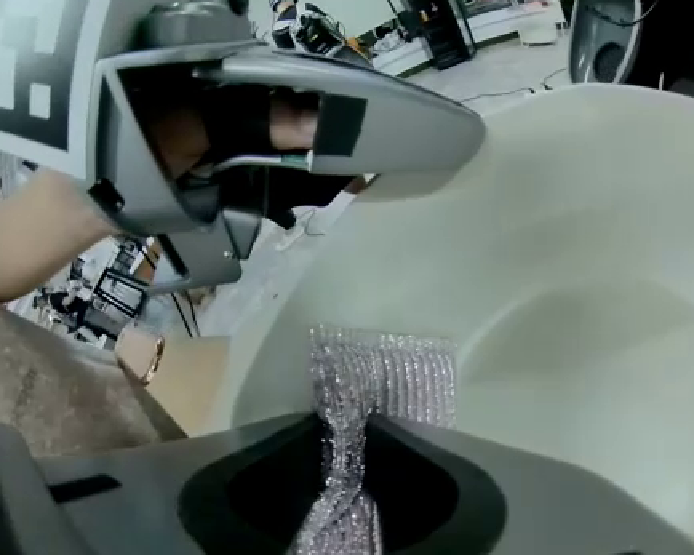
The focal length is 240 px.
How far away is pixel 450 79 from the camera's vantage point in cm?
211.7

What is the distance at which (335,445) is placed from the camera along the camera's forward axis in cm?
9.2

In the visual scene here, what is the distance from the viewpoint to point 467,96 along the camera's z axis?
1.777 meters

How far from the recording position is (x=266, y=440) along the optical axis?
2.73 inches

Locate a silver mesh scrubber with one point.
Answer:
[363,407]

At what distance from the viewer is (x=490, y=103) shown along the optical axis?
5.152ft

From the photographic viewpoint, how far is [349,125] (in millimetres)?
80

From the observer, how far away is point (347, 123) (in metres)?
0.080
